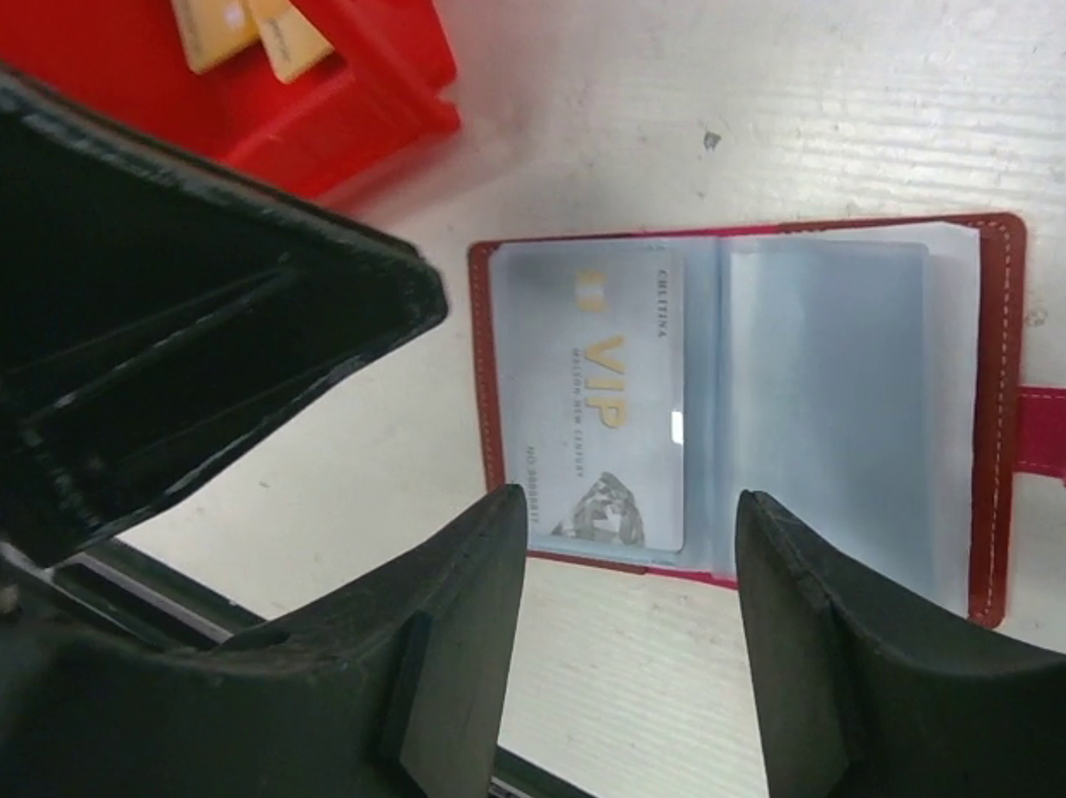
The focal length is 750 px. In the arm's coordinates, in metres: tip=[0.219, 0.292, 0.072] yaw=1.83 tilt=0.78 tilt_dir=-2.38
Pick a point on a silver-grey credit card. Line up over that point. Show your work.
Silver-grey credit card: at (599, 404)
Going straight down, the gripper lands at: (742, 425)
Error right in the image: about -0.042 m
Error up in the image: about 0.004 m
Image right, in the arm's axes = (cos(yaw), sin(yaw)) = (cos(1.83), sin(1.83)) = (-0.256, 0.967)
Image up, in the arm's axes = (-sin(yaw), cos(yaw)) = (-0.967, -0.256)
Move = error right * image right + error up * image up = -0.042 * (-0.256, 0.967) + 0.004 * (-0.967, -0.256) = (0.007, -0.042) m
Goal = tip + move = (0.219, 0.292) + (0.007, -0.042) = (0.226, 0.250) m
Length of the move = sqrt(0.007^2 + (-0.042)^2) = 0.043 m
Lined up before moving (within 0.02 m)? 0.043 >= 0.02, so no
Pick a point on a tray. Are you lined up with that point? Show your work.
Tray: at (333, 88)
Going straight down, the gripper lands at: (742, 425)
Error right in the image: about -0.102 m
Error up in the image: about 0.092 m
Image right, in the arm's axes = (cos(yaw), sin(yaw)) = (cos(1.83), sin(1.83)) = (-0.256, 0.967)
Image up, in the arm's axes = (-sin(yaw), cos(yaw)) = (-0.967, -0.256)
Move = error right * image right + error up * image up = -0.102 * (-0.256, 0.967) + 0.092 * (-0.967, -0.256) = (-0.063, -0.122) m
Goal = tip + move = (0.219, 0.292) + (-0.063, -0.122) = (0.156, 0.170) m
Length of the move = sqrt((-0.063)^2 + (-0.122)^2) = 0.137 m
Lined up (within 0.02 m)? 0.137 >= 0.02, so no
